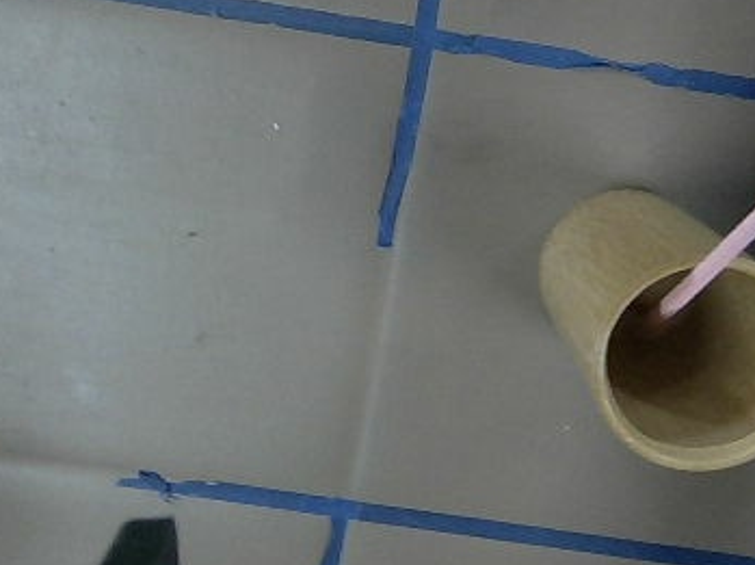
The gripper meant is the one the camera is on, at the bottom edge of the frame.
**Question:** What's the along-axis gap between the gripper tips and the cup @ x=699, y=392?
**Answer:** 25.3 cm

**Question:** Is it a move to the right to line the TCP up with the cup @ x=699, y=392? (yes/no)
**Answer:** yes

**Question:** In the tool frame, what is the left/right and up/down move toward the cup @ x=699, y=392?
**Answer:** right: 11.0 cm, down: 5.6 cm

